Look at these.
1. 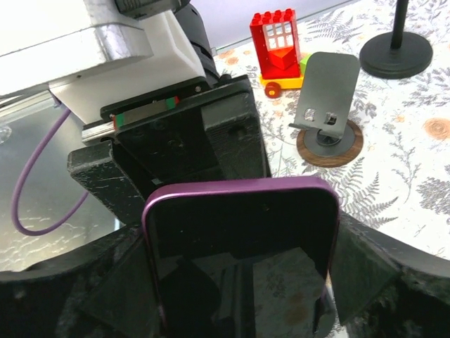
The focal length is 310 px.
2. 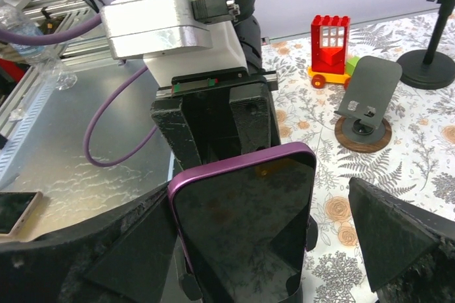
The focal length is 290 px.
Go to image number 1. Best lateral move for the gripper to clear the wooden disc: left.
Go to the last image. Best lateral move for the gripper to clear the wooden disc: left.
